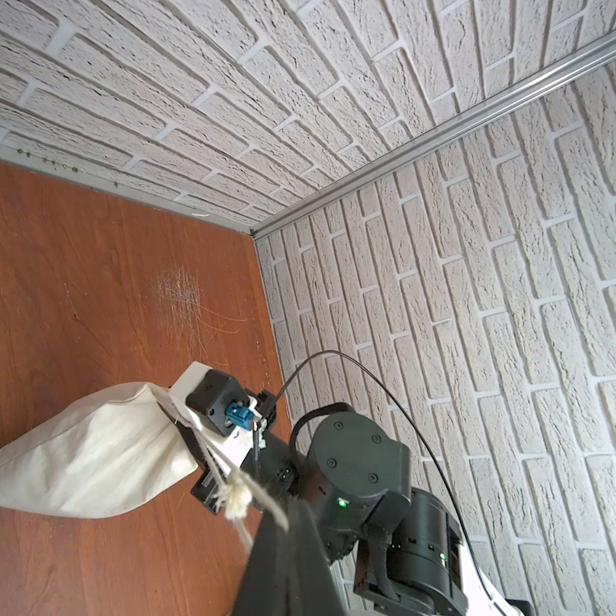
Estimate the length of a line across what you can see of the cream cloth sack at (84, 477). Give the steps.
True span ≈ 10.6 cm
Edge pixels: (54, 416), (104, 517)
Apparent span = √((104 − 54)² + (517 − 416)²) = 113 px
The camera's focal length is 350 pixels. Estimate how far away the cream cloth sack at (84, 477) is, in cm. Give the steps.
Depth = focal length × true span ÷ apparent span = 350 × 10.6 ÷ 113 = 32.8 cm
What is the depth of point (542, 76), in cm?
61.6
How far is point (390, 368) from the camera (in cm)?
78.7
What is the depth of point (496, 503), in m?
0.670
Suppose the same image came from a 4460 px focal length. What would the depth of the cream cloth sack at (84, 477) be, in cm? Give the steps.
Depth = focal length × true span ÷ apparent span = 4460 × 10.6 ÷ 113 = 418.4 cm
